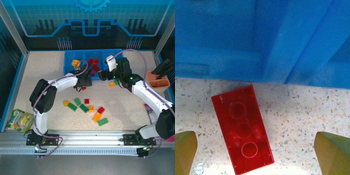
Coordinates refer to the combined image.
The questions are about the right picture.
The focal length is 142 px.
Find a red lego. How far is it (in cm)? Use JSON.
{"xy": [242, 129], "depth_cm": 10.8}
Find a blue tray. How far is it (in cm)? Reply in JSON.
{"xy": [209, 58], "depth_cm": 7.0}
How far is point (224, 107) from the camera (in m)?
0.106
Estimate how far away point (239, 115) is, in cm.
10.8
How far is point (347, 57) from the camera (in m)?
0.135
